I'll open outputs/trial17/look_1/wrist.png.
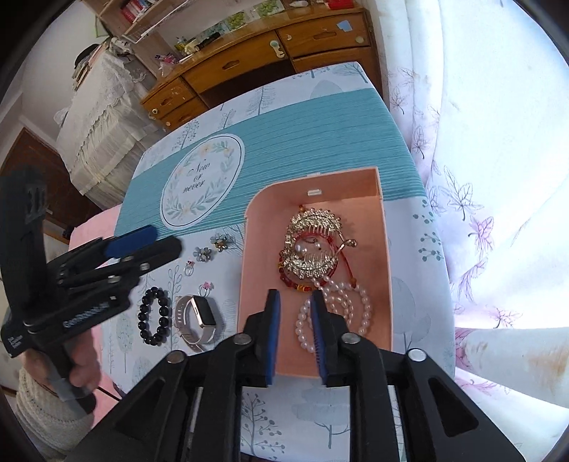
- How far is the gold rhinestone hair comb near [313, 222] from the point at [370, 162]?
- 10.8 cm
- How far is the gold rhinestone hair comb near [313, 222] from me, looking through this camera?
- 22.2 cm
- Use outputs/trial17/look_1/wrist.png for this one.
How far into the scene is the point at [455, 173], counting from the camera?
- 27.2 cm
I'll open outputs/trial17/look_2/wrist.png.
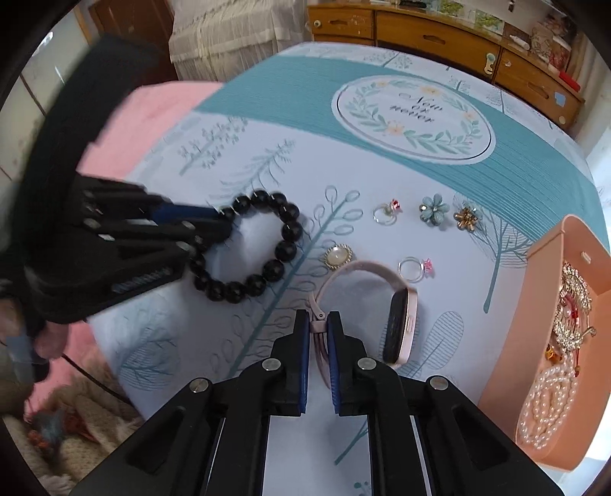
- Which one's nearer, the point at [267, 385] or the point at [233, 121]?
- The point at [267, 385]
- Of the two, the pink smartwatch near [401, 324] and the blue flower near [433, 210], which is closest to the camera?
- The pink smartwatch
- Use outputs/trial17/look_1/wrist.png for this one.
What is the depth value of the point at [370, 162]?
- 24.1 cm
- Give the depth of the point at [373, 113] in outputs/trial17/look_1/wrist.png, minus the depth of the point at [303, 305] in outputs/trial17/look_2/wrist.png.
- 11.8 cm
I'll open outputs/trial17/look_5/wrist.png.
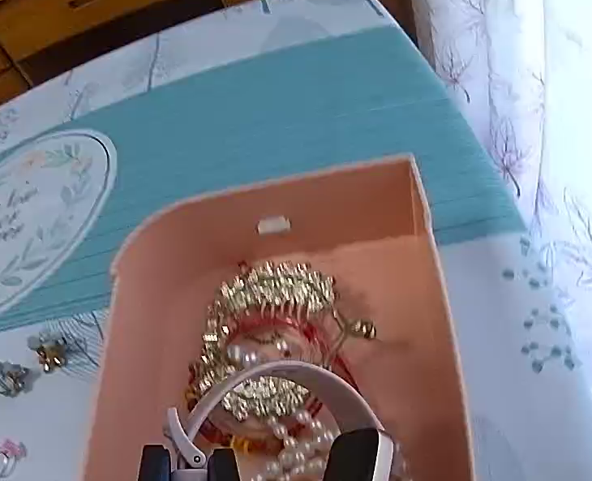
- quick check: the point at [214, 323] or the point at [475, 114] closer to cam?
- The point at [214, 323]
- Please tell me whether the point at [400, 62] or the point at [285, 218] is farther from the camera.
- The point at [400, 62]
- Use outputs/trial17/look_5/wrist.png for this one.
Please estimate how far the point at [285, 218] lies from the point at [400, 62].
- 19.0 cm
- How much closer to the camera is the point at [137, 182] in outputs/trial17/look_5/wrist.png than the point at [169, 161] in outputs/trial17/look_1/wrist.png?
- 10.4 cm
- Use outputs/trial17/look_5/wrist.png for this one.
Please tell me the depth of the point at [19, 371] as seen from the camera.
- 24.0 cm
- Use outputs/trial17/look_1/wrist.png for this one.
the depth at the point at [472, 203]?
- 26.9 cm
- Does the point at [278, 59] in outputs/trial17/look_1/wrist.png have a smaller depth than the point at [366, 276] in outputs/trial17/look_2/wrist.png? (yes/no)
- No
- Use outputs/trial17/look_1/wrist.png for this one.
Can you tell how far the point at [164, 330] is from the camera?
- 26.2 cm
